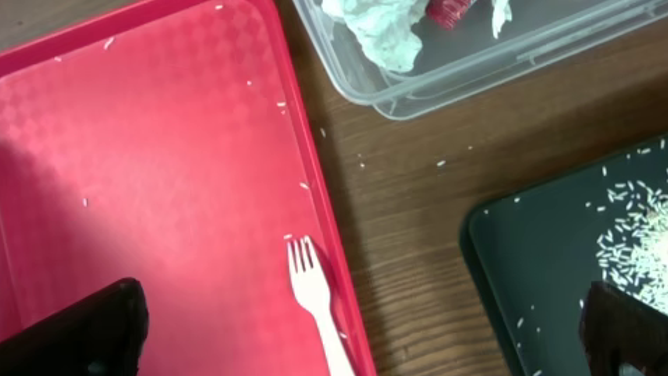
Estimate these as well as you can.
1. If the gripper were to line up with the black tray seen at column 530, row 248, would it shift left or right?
right
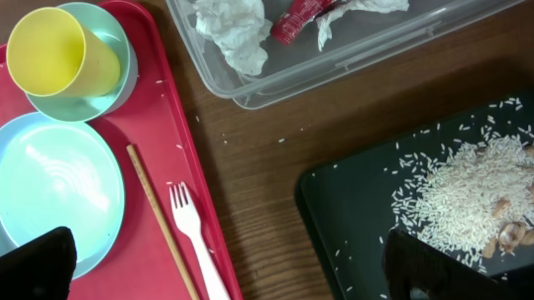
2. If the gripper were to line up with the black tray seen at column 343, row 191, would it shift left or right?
right
